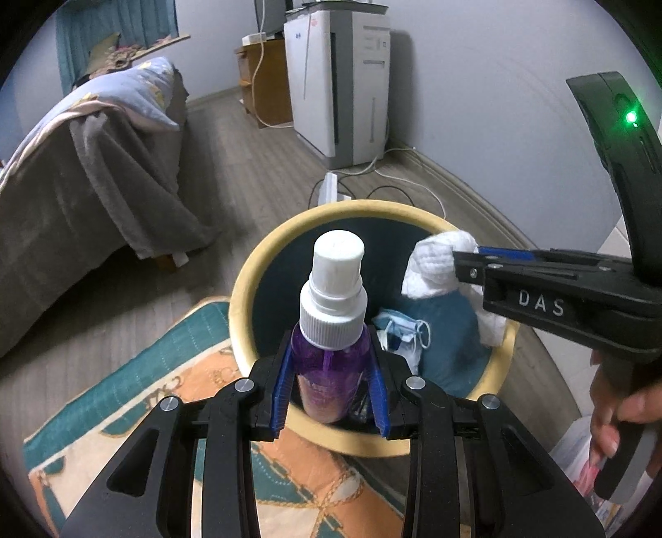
* **depth order the face mask @ (404, 330) vs the purple spray bottle @ (329, 351) - farther:** face mask
* **distance the purple spray bottle @ (329, 351) to the trash bin @ (264, 252) (inches):** 7
* **viewer distance to the trash bin @ (264, 252) (inches):** 10
